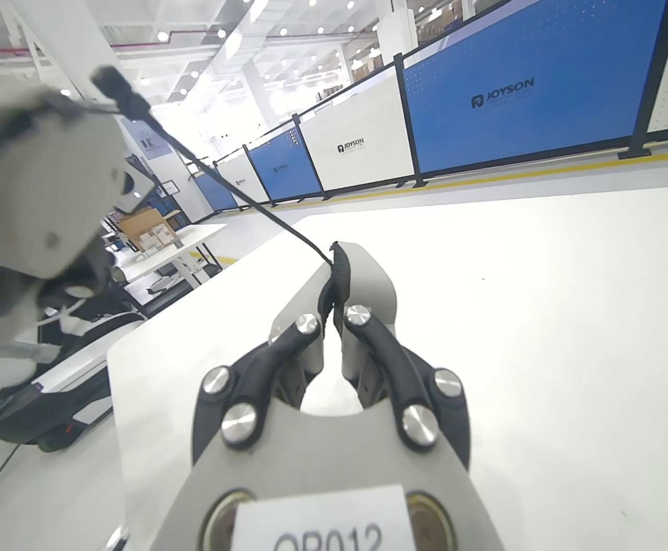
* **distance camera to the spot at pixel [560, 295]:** 22.6 cm
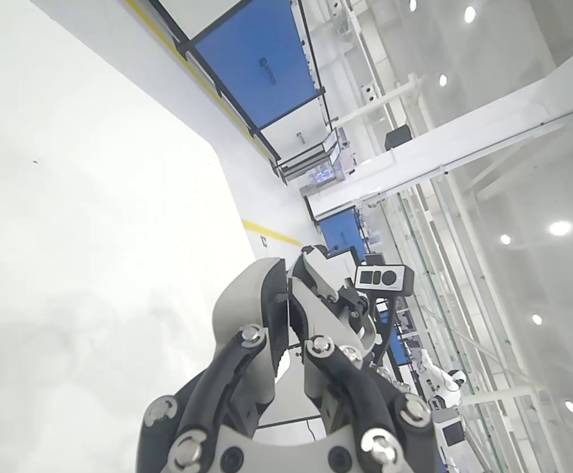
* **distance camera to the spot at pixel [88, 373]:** 20.7 cm
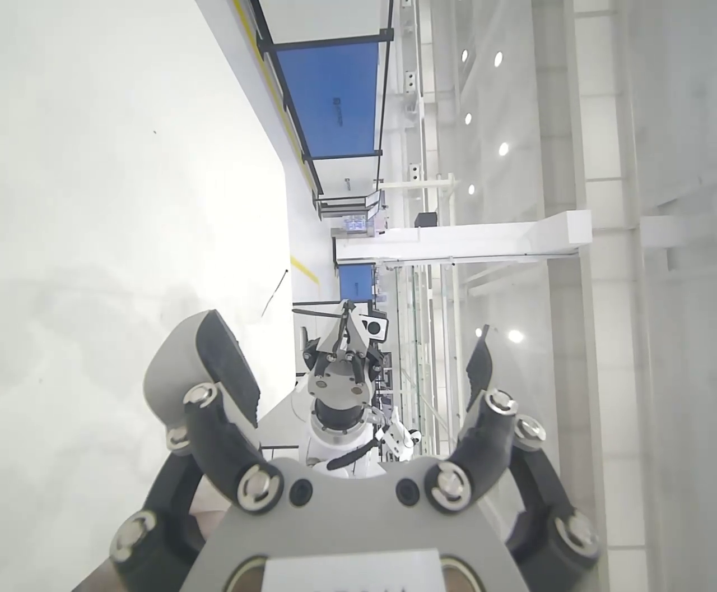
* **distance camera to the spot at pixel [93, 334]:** 18.7 cm
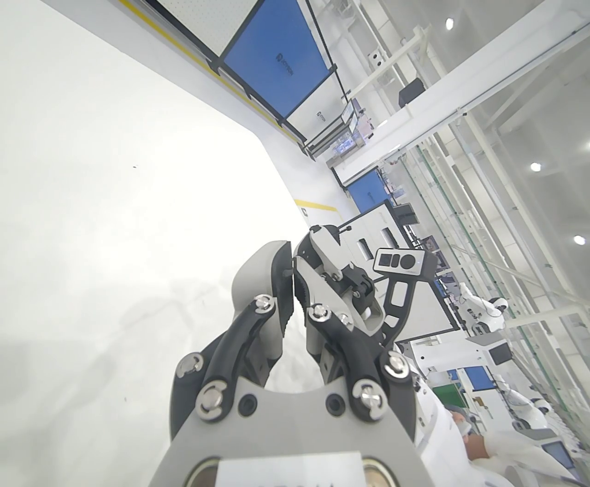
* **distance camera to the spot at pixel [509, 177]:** 317.4 cm
